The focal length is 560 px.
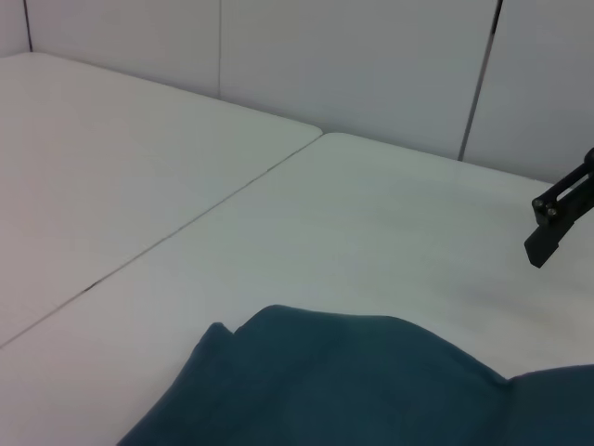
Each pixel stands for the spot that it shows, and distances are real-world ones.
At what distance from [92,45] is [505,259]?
77.5cm

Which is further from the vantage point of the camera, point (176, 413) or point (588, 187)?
point (588, 187)

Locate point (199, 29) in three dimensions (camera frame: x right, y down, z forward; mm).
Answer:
(-142, -304, 877)

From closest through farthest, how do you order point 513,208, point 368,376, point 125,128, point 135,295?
point 368,376, point 135,295, point 513,208, point 125,128

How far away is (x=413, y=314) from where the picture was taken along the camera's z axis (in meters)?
0.46

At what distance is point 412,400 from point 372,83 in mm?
524

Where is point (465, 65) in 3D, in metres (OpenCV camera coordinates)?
(0.223, -0.206, 0.729)

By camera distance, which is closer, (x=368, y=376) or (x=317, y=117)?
(x=368, y=376)

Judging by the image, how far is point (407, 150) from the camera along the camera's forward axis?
786 millimetres

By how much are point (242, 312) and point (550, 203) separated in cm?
24.2

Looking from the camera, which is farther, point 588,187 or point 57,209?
point 57,209

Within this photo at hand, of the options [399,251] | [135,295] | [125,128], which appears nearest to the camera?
[135,295]

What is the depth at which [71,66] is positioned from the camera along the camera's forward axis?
97.6 centimetres

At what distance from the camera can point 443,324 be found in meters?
0.45

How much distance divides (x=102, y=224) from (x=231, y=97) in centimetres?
42.6

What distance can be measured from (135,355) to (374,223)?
294 mm

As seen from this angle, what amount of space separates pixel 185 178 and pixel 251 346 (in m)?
0.29

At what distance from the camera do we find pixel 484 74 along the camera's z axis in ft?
2.38

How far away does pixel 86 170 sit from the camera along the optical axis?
0.64 meters

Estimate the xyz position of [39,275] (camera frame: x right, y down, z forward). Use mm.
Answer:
(-202, 39, 459)

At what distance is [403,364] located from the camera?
402 mm

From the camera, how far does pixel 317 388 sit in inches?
14.76

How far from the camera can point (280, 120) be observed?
84.9 centimetres
